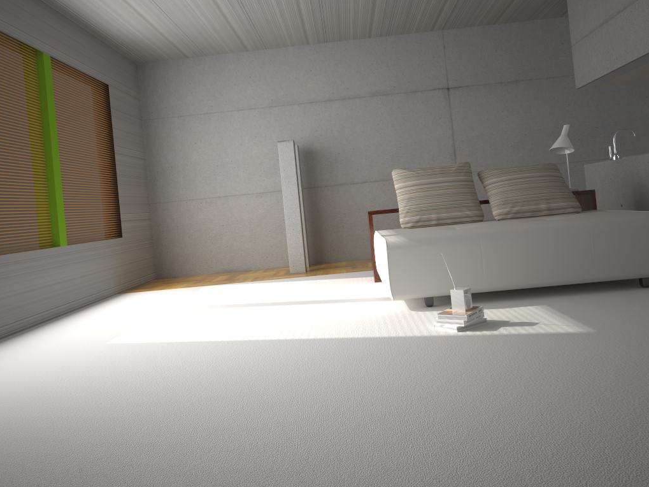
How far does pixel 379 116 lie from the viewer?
792 cm

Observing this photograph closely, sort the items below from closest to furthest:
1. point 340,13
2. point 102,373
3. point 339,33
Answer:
point 102,373, point 340,13, point 339,33

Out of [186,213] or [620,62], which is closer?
[620,62]

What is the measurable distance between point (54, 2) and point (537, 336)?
549 cm

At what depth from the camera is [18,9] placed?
5055mm

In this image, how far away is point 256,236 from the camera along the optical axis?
8120 mm

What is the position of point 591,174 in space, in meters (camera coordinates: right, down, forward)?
(3.25, -0.84, 6.81)

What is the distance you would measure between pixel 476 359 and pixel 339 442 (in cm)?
104

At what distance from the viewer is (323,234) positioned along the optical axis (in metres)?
8.08

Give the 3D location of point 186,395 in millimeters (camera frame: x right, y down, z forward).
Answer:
(-637, 697, 2661)

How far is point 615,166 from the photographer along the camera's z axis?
243 inches

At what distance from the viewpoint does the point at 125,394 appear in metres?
2.76

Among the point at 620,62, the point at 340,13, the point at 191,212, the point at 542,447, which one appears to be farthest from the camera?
the point at 191,212

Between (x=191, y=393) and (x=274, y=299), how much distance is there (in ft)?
8.34

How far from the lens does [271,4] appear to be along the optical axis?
20.3ft

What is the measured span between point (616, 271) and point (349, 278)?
9.22 ft

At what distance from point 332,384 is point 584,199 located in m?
4.18

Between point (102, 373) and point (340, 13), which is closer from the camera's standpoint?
point (102, 373)

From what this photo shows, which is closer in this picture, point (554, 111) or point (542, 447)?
point (542, 447)

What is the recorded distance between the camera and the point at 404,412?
2.19 m

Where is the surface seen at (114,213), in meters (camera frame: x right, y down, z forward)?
(-2.78, -0.39, 7.47)

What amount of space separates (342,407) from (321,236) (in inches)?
229

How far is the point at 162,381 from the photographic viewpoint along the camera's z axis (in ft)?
9.61
